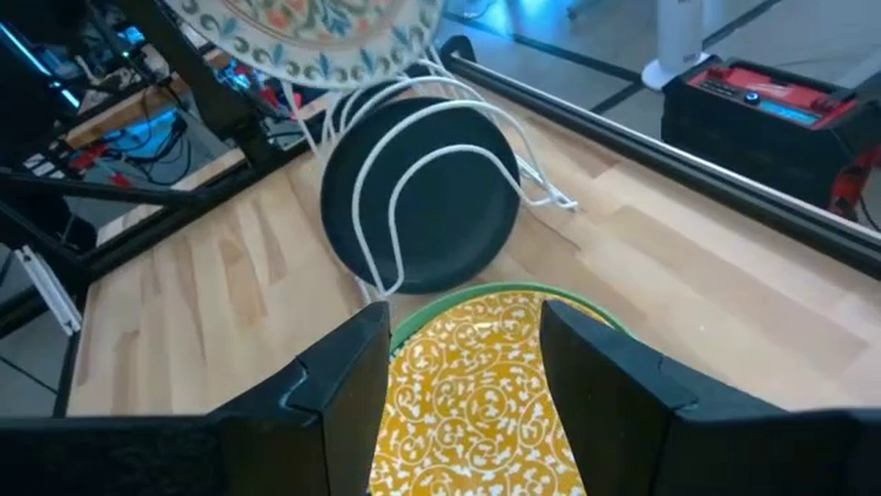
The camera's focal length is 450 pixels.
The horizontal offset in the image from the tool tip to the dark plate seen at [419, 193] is 3.0 cm to the left.
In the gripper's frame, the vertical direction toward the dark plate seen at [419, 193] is down.
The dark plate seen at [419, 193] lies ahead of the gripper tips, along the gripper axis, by 31.7 cm.
